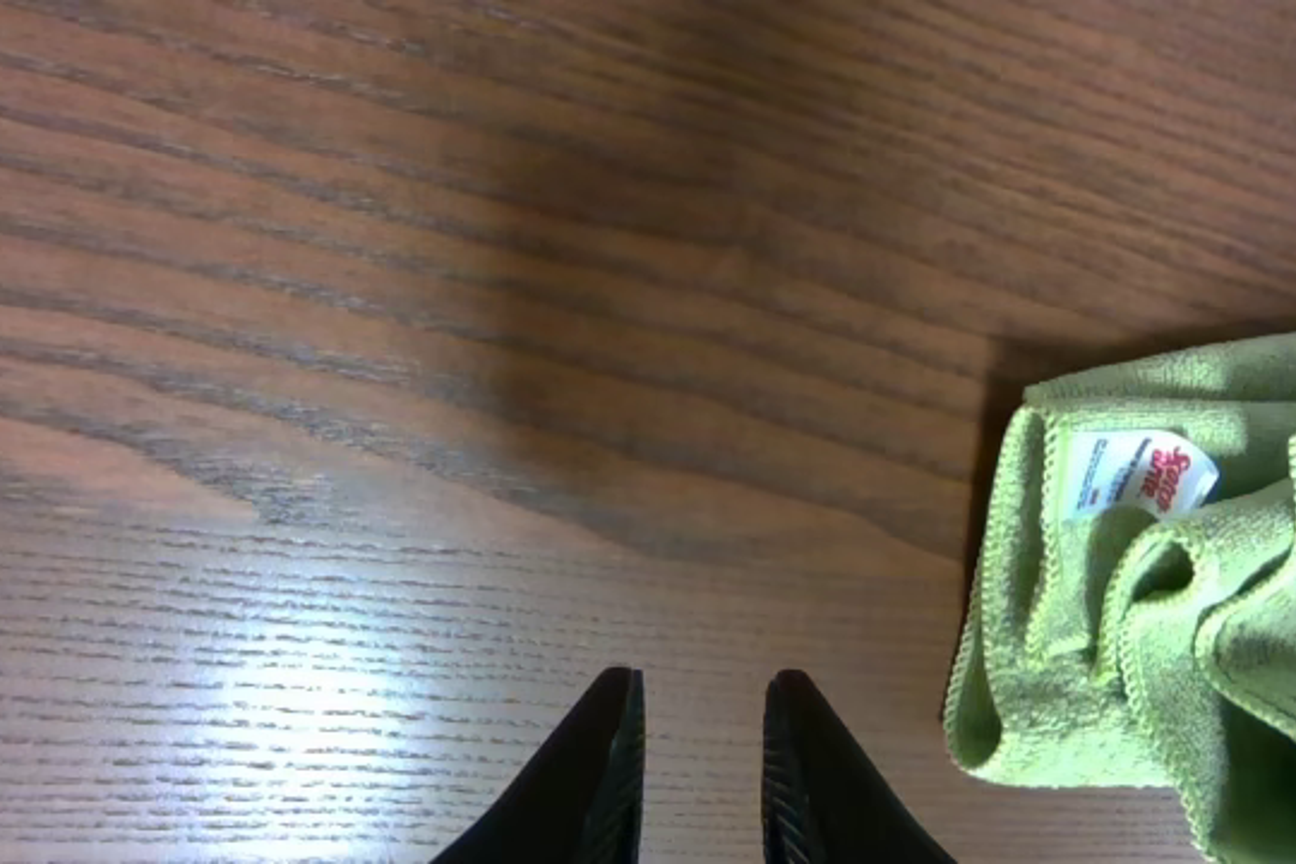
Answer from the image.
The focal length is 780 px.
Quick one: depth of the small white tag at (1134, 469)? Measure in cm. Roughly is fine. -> 17
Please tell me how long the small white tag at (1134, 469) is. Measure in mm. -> 33
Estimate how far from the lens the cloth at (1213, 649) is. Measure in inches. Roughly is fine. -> 7
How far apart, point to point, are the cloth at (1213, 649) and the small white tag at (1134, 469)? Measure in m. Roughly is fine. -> 0.05
